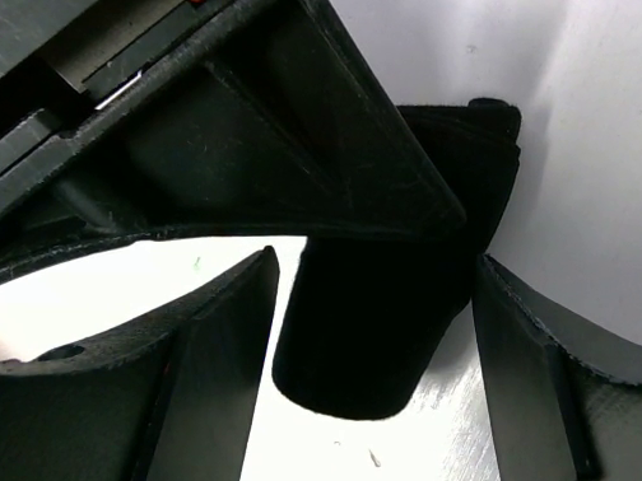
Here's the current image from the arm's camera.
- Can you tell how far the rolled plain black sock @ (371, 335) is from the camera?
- 14.2 centimeters
